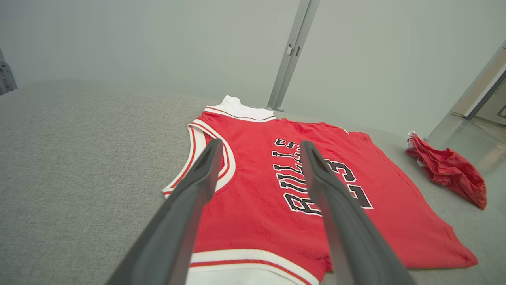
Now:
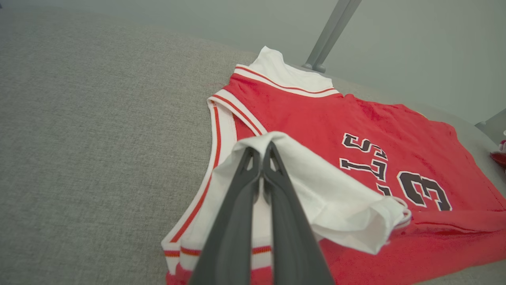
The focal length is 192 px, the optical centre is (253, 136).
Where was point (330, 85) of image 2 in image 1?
[271, 114]
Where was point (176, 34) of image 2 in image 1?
[165, 92]
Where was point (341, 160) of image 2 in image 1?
[273, 151]
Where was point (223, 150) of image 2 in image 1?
[197, 150]
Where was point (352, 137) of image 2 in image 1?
[281, 140]
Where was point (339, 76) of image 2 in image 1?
[295, 114]
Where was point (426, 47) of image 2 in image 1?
[354, 86]
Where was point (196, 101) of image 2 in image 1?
[180, 127]
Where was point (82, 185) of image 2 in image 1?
[115, 168]
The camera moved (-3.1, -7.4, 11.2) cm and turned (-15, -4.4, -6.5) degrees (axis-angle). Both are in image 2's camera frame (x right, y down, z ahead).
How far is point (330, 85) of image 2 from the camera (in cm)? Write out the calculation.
Same point in image 1: (271, 114)
Lens distortion: small
Without the rotation = (271, 114) rotated by (15, 4.4, 6.5) degrees = (293, 63)
Disparity in x = 293 - 330 = -37 px
Pixels from centre = 293 - 253 = 40 px
Depth = (focal length * move right - pixels from centre * move ahead) / disparity = (192 * (-3.1) - 40 * 11.2) / (-37) = (-595.2 - 448) / (-37) = -1043.2 / (-37) = 28.2 cm
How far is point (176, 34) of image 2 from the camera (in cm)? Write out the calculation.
Same point in image 1: (165, 92)
Lens distortion: small
Without the rotation = (165, 92) rotated by (15, 4.4, 6.5) degrees = (183, 27)
Disparity in x = 183 - 176 = 7 px, too small to triangulate
Depth by eye: about 27.8 cm
